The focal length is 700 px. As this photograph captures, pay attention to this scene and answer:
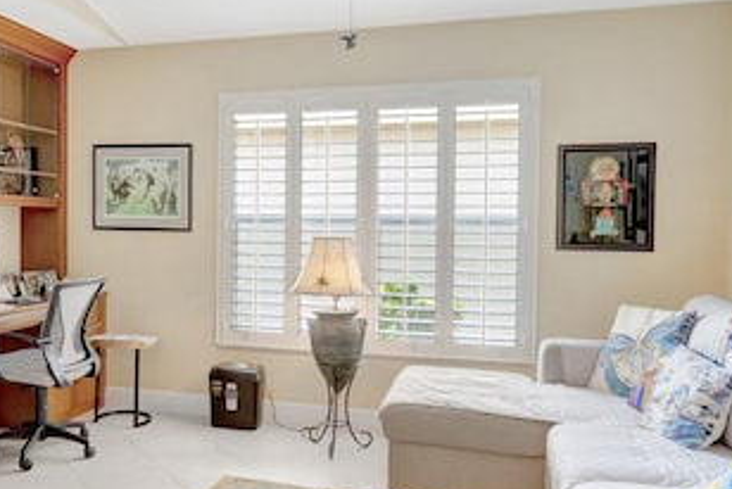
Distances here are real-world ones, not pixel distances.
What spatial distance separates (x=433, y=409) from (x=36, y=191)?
3002mm

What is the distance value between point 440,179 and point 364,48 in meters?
0.96

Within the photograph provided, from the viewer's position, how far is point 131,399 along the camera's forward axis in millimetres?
4743

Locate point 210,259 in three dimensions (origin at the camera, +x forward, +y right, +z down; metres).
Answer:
(4.61, -1.07, 0.10)

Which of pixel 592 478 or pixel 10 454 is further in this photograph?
pixel 10 454

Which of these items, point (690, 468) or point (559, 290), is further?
point (559, 290)

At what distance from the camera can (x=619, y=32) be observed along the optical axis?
4215 mm

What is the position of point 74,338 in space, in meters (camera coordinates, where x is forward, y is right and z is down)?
(3.71, -1.63, 0.52)

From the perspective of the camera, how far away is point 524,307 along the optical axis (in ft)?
14.2

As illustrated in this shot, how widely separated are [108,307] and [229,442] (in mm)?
1368

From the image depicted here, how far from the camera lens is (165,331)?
4.67m

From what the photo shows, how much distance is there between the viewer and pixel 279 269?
4543 mm

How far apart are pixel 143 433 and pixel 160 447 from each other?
300mm

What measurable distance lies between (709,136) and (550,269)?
110 cm

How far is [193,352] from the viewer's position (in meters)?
4.64

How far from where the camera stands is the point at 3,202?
13.3 ft

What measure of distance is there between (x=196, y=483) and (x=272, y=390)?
117 centimetres

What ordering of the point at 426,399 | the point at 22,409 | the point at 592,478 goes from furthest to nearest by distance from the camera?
1. the point at 22,409
2. the point at 426,399
3. the point at 592,478

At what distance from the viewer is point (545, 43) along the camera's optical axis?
4278 millimetres

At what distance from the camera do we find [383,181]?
4402 mm

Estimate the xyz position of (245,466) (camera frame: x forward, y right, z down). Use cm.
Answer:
(373, -66, 119)

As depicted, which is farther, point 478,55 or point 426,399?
point 478,55

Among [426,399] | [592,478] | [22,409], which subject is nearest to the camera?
[592,478]
